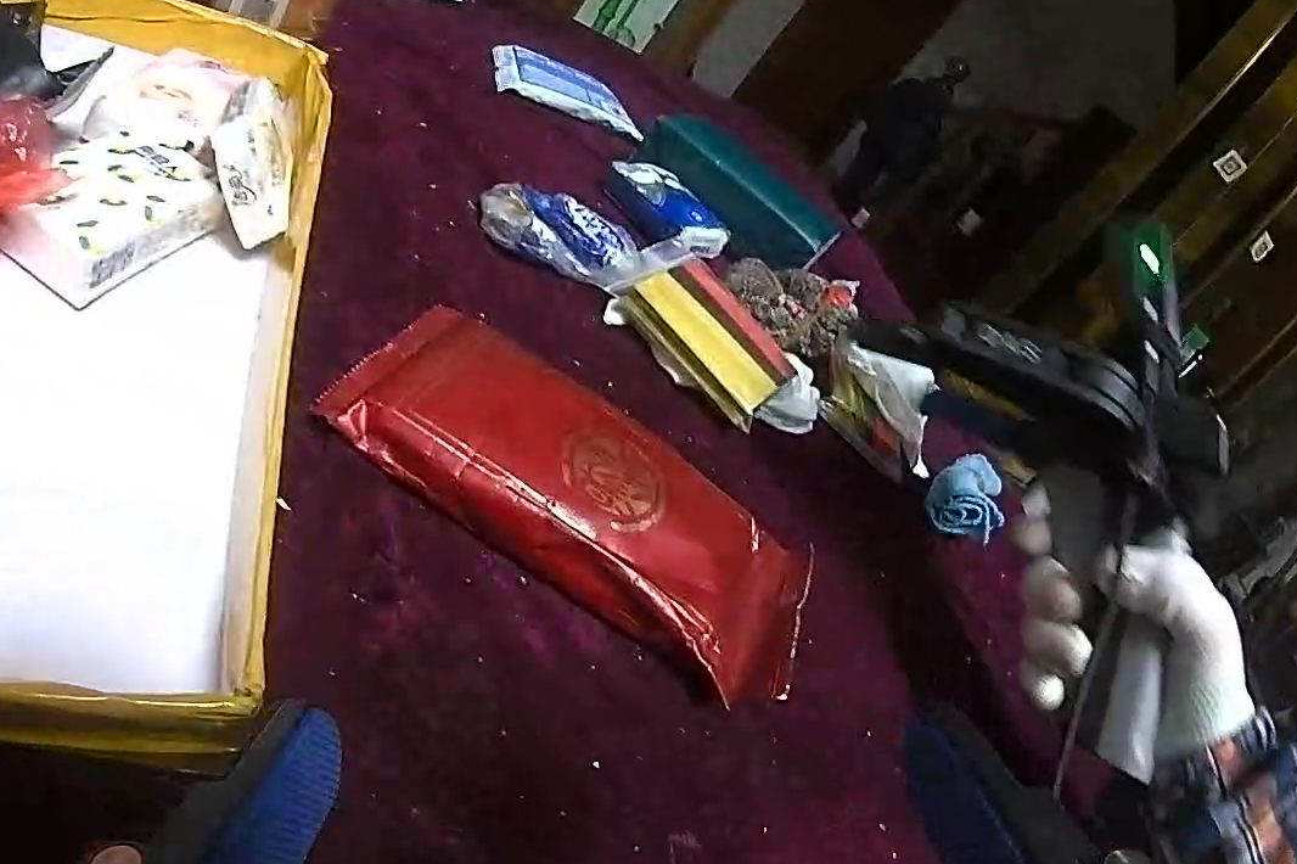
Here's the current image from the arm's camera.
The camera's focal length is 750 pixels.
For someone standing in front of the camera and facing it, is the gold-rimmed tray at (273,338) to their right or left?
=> right
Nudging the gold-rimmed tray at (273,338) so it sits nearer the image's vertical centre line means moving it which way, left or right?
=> right
